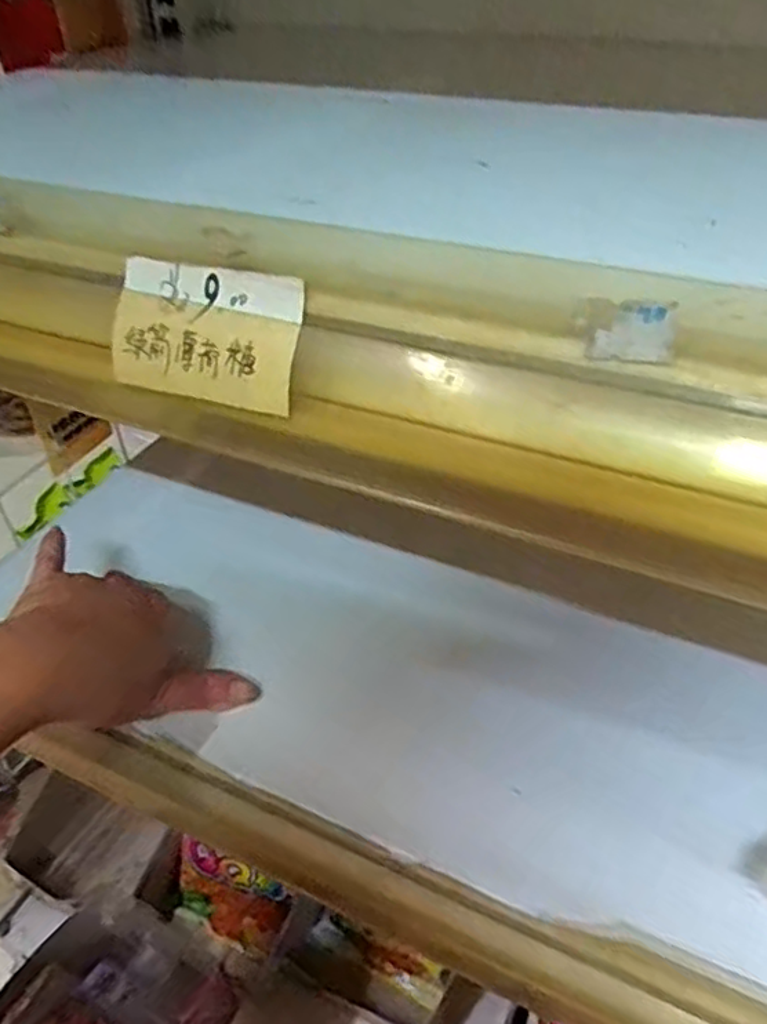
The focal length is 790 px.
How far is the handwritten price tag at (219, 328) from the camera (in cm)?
19.1
